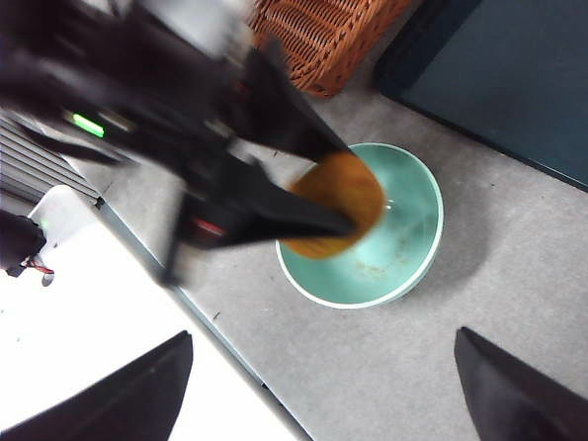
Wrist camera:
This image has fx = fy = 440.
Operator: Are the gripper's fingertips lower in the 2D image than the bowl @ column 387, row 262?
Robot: Yes.
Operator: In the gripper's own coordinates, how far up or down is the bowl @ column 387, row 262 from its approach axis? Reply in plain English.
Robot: Move 6.9 centimeters down.
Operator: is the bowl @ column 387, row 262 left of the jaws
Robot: no
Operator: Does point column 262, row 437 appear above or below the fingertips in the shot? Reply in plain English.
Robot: In the shot, point column 262, row 437 is below the fingertips.
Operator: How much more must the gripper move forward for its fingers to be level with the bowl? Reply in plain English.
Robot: 20.4 centimeters along the approach axis.
